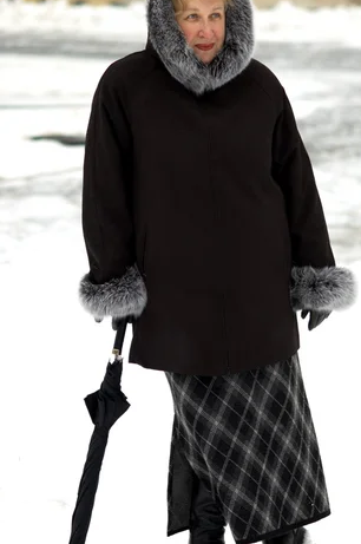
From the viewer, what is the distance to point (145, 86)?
5900mm

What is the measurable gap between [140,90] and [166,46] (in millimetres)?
137

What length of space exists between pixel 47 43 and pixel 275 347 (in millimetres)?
27794

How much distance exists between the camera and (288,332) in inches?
241

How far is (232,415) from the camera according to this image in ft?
19.8

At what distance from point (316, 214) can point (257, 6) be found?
32674mm

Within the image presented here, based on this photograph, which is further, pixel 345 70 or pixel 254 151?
pixel 345 70

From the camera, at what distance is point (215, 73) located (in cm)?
586

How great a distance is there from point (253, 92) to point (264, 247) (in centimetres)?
41

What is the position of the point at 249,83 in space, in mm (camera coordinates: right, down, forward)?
(181, -494, 6023)

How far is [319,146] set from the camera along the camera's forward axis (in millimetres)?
20330

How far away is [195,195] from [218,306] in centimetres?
31

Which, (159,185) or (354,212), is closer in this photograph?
(159,185)

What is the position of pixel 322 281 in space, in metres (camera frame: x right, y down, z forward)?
(0.38, 0.03, 6.19)

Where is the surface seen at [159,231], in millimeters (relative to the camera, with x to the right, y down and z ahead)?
(-53, -104, 5952)

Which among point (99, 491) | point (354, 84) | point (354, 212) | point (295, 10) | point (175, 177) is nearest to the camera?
point (175, 177)

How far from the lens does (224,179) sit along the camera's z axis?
589 centimetres

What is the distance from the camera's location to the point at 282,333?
240 inches

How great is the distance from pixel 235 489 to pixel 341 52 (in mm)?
25044

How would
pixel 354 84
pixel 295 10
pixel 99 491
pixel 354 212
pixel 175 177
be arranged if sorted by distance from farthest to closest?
pixel 295 10
pixel 354 84
pixel 354 212
pixel 99 491
pixel 175 177

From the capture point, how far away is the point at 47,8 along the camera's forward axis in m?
38.8

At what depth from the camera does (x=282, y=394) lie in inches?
240

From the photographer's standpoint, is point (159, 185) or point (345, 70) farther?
point (345, 70)
